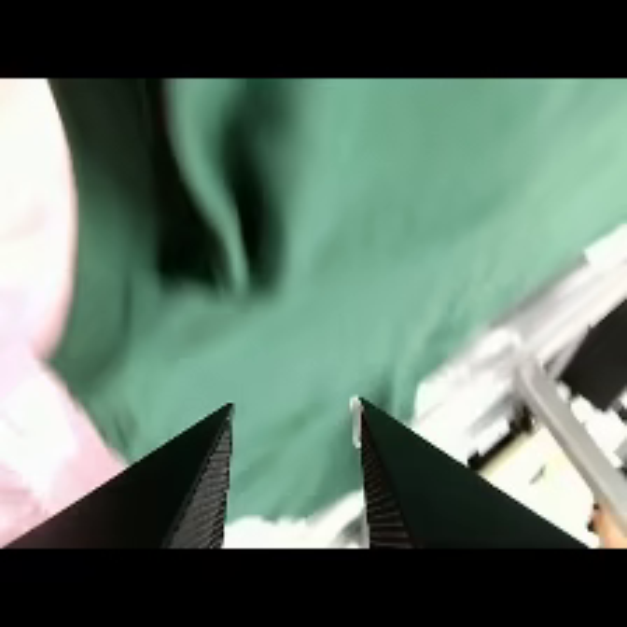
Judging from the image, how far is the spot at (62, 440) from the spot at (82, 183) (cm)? Around 10.5 cm.
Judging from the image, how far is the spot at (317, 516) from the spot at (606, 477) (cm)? Around 25.2 cm.
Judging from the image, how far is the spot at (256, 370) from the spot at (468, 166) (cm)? Around 13.3 cm.
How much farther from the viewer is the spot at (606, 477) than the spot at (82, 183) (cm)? Around 40.8 cm.
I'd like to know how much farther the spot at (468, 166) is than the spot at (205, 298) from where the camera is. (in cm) Around 7.0 cm.
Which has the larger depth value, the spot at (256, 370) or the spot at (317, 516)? The spot at (317, 516).
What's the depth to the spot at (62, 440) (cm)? Around 23.4 cm.
